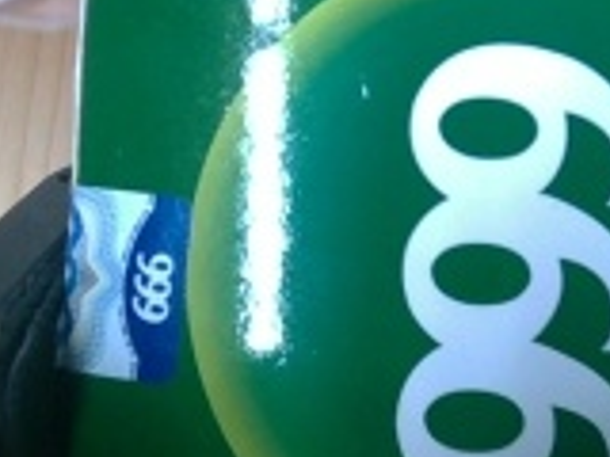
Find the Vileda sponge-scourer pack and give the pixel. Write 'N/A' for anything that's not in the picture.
N/A
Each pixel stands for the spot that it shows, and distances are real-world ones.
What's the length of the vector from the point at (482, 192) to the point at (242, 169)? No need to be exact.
0.02 metres
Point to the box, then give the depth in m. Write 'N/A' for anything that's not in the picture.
(520, 184), 0.07 metres
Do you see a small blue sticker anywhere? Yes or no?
yes
